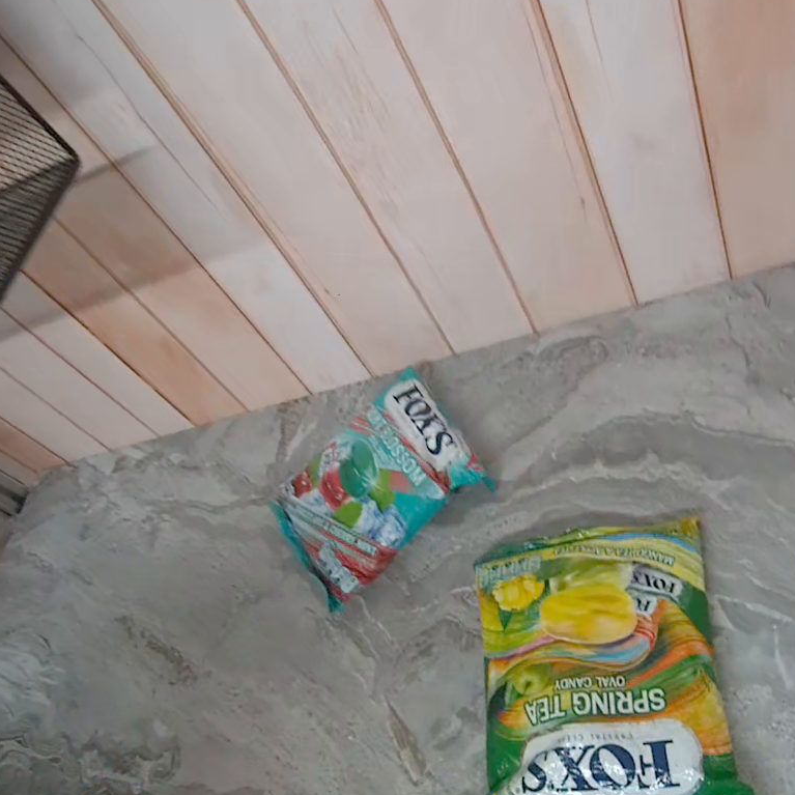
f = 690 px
> If the wrist rolled 180 degrees so the camera is upside down, would the green pouch at (x=611, y=736) show up to the right or left of the teal snack pouch at (x=396, y=463)?
left
> Sweeping a ruler's edge bottom-to-top across the picture, which object does it meet first, the green pouch at (x=611, y=736) or the teal snack pouch at (x=396, y=463)?
the green pouch
> In standard image coordinates, where y grows downward, which of the teal snack pouch at (x=396, y=463) or the green pouch at (x=611, y=736) has the larger y value?
the green pouch
> From the camera's angle, does the teal snack pouch at (x=396, y=463) head right if it's pushed away from the green pouch at (x=611, y=736)?
no
